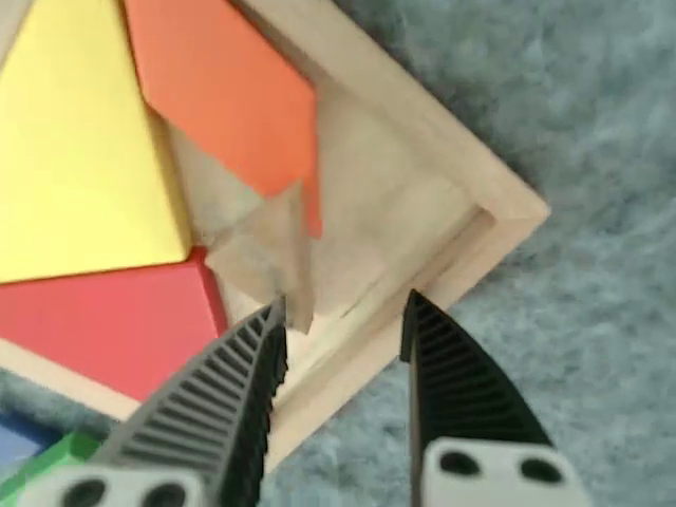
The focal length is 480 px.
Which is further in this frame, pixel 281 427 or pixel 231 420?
pixel 281 427

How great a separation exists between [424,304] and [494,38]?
0.057 meters

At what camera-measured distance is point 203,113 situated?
0.091 m

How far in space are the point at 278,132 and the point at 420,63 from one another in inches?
1.16

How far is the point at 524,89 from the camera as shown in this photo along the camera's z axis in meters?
0.088

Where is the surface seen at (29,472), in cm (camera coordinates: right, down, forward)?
(-8.9, 6.7, 14.2)

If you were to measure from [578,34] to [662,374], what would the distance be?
0.104 m

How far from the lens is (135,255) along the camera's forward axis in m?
0.109

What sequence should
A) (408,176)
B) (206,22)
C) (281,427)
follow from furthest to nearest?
(281,427), (408,176), (206,22)

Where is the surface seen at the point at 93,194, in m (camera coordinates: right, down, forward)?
(-0.049, -0.011, 0.101)

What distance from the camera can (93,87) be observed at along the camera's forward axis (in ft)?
0.291

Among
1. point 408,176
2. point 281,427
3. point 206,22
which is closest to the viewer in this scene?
point 206,22

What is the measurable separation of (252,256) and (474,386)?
2.09 inches

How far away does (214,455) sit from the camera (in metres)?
0.078

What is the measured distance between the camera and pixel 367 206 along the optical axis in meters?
0.109

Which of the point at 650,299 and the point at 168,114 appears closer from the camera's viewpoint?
the point at 168,114

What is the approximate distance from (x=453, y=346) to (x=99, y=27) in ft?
0.295

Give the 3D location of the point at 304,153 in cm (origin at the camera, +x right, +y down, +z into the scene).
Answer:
(-0.4, -1.9, 9.6)

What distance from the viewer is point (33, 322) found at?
11.9cm

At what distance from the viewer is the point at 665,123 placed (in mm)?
91

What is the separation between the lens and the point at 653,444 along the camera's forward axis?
156mm

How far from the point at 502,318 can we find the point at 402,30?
2.91 inches
